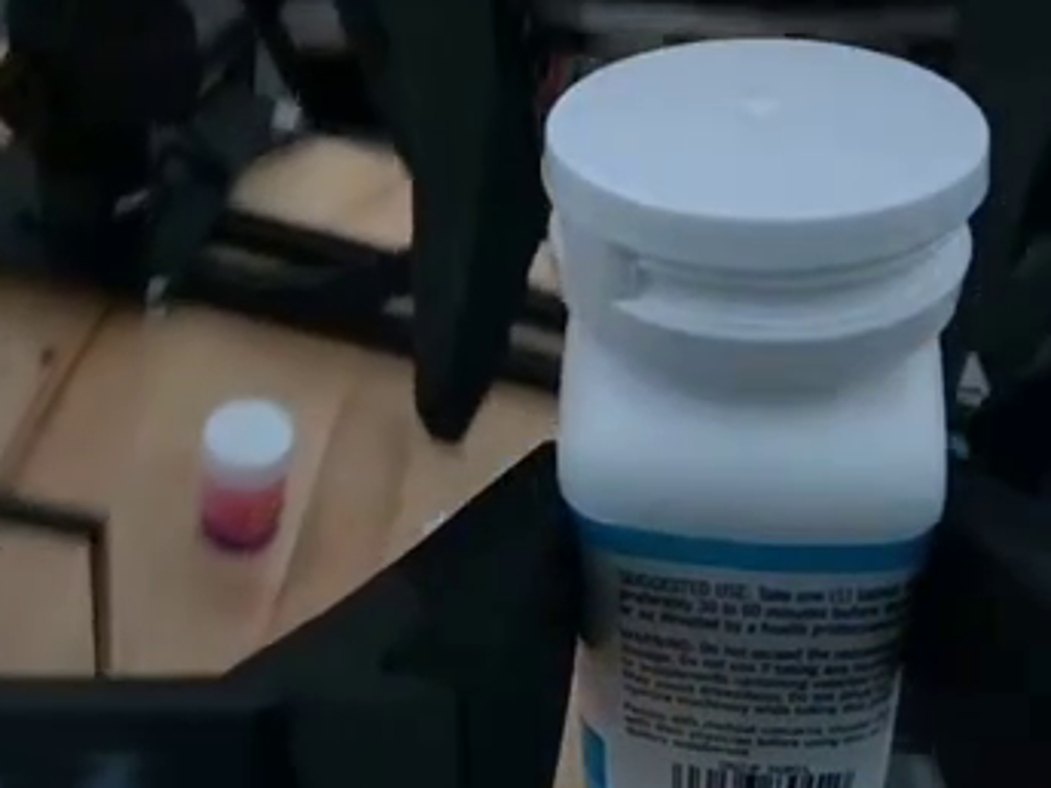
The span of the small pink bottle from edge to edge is 35 mm.
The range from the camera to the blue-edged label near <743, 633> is 90 mm.
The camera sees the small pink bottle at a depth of 443 mm.
